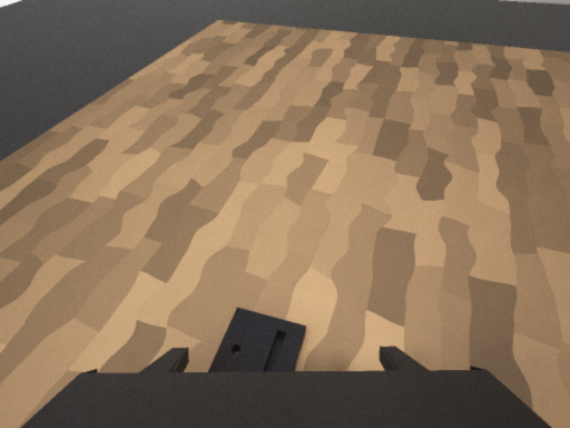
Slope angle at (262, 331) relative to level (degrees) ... 0°
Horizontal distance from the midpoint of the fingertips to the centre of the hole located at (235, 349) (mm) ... 58 millimeters
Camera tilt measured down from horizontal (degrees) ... 45°
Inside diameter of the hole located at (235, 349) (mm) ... 7 millimeters
